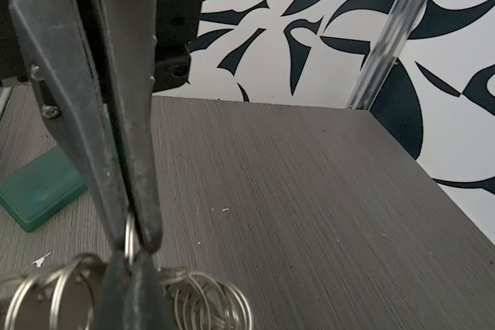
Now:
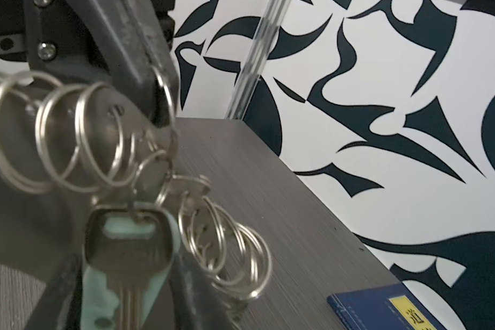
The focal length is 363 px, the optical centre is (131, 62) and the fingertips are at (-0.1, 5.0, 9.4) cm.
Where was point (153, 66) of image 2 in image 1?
[131, 219]
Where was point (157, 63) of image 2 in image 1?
[140, 212]
